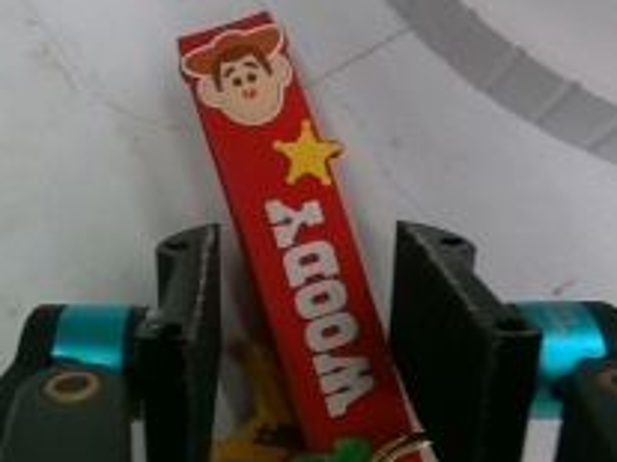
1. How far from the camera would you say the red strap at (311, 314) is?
It's 0.097 m away.
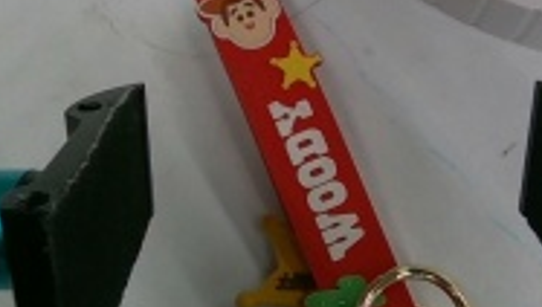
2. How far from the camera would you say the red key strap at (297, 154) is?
It's 0.125 m away.
